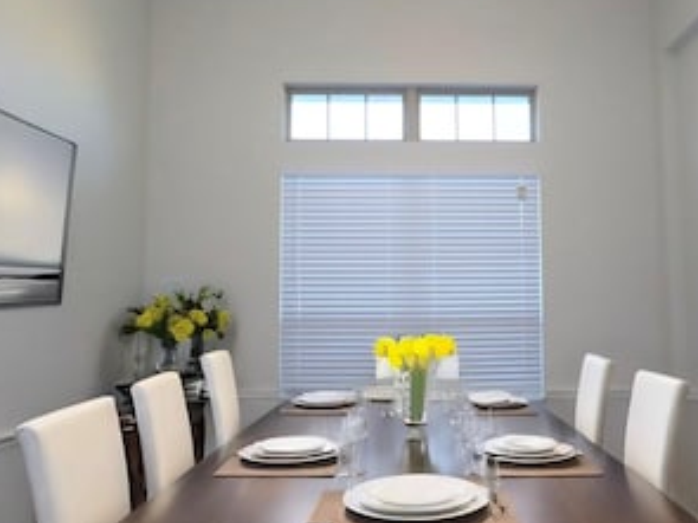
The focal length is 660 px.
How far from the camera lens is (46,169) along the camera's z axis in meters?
2.85

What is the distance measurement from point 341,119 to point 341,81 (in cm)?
24

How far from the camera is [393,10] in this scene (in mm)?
4055

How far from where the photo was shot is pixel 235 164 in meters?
4.08

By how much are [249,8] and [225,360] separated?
2.31 meters

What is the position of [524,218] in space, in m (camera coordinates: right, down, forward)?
(1.09, -0.27, 4.00)

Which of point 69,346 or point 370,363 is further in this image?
point 370,363

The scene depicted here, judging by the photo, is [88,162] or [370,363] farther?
[370,363]

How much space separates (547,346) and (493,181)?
42.1 inches

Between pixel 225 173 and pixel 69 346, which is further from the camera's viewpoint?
pixel 225 173

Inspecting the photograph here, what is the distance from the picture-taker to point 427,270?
13.3 feet

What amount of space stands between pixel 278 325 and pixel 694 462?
252 centimetres

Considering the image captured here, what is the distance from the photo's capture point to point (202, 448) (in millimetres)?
3690

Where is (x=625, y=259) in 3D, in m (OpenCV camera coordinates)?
(1.71, -0.02, 3.92)

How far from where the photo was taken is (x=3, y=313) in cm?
260

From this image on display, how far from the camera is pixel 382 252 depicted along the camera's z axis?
13.3 feet

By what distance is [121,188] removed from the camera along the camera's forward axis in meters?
3.73

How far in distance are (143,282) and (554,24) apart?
2981 mm

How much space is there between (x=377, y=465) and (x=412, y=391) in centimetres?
40

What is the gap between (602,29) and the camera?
400 cm

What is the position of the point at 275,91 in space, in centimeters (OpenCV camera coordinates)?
(-44, -106, 409)
